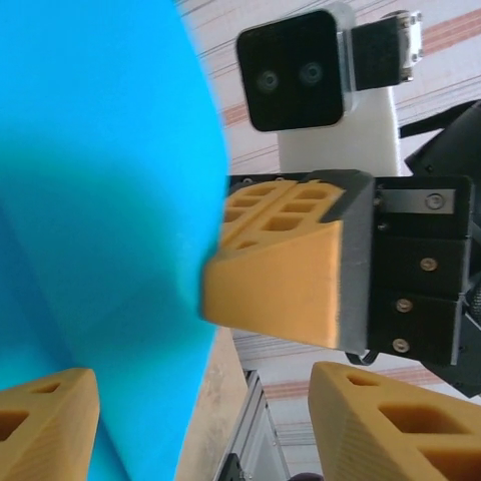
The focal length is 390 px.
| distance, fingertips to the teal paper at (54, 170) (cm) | 5.8 |
